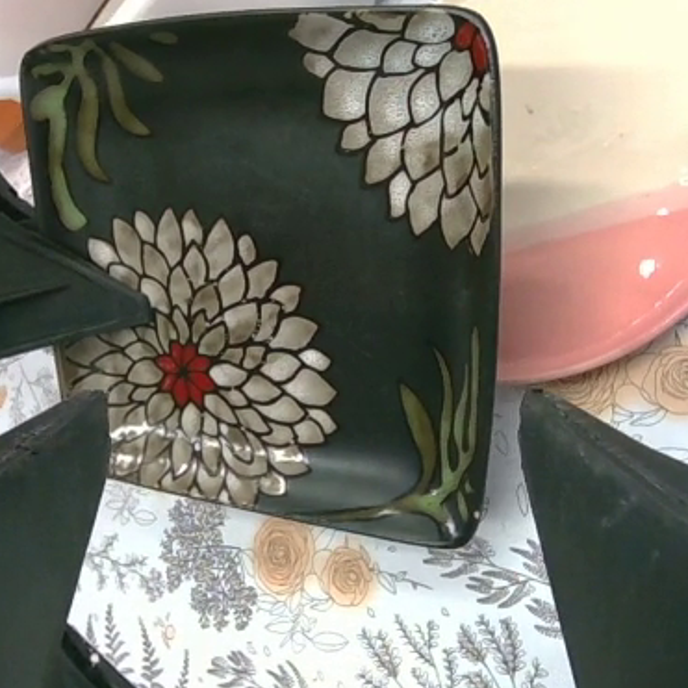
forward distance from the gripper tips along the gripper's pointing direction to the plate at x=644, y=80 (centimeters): 18.5
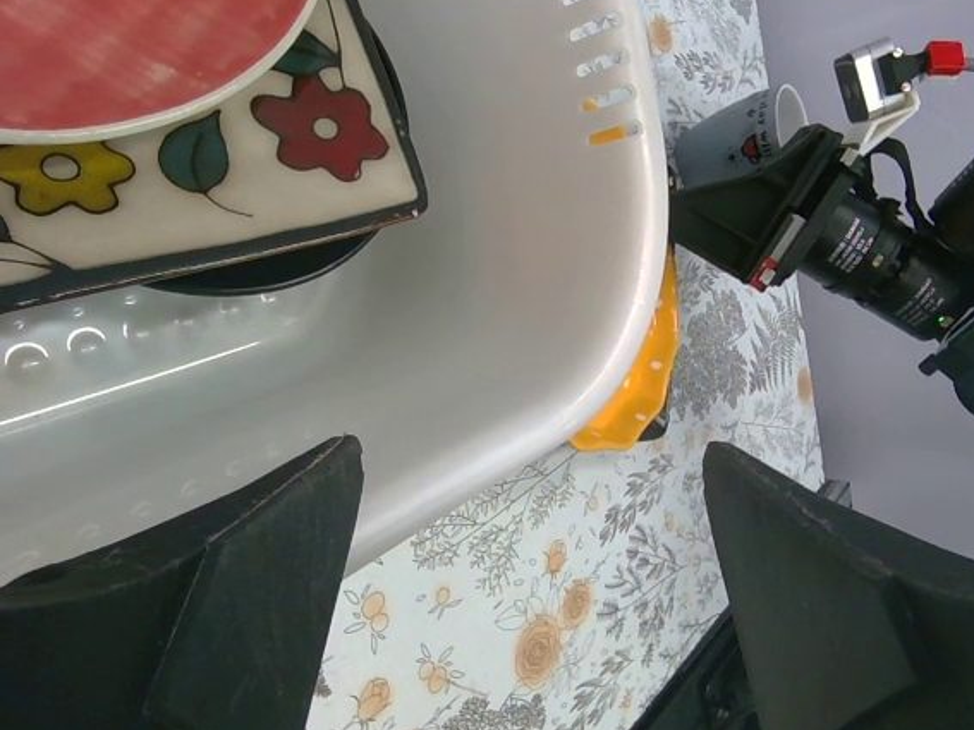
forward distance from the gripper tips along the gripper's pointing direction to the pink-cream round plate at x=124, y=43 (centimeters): 10.6
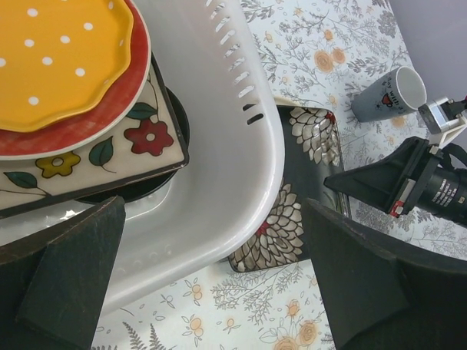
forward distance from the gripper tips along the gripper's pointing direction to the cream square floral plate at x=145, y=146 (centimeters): 10.8
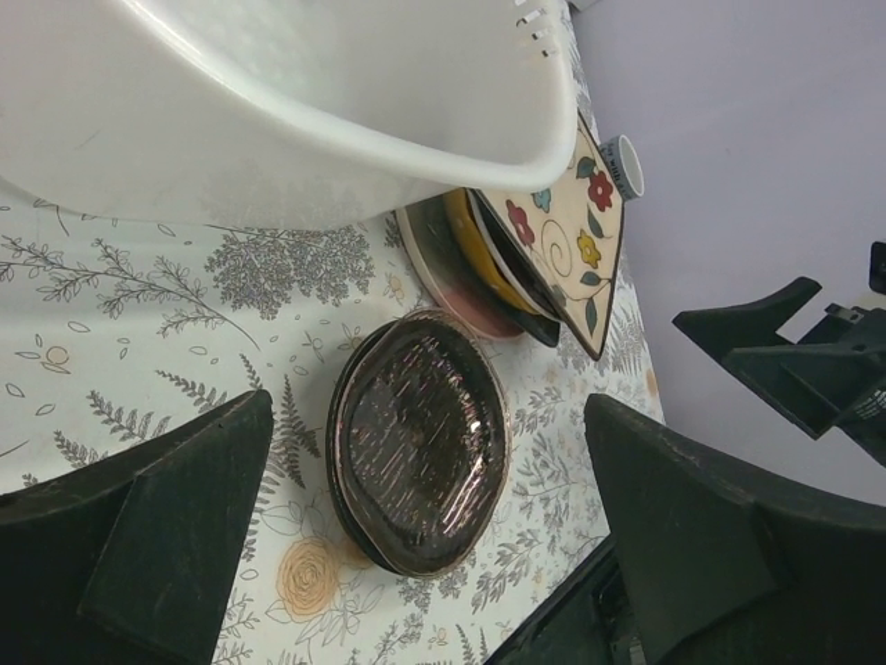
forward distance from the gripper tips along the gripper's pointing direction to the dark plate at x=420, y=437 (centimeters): 8.2
